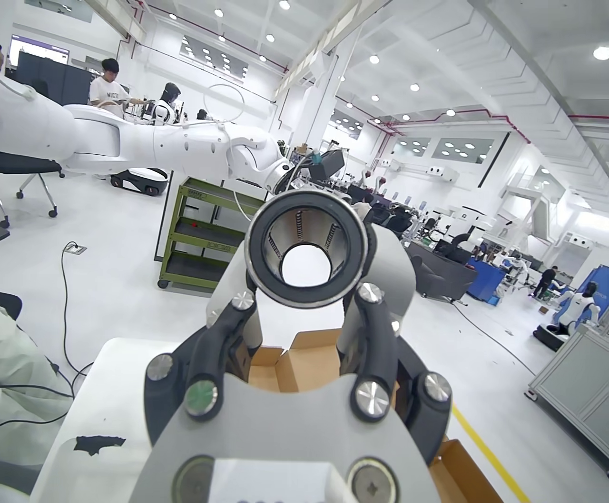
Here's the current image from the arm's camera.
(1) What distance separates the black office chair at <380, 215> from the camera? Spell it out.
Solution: three hundred eighty-three centimetres
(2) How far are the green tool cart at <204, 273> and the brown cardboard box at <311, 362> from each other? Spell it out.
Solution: one hundred thirty-two centimetres
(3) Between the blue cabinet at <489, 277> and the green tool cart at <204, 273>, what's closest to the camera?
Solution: the green tool cart
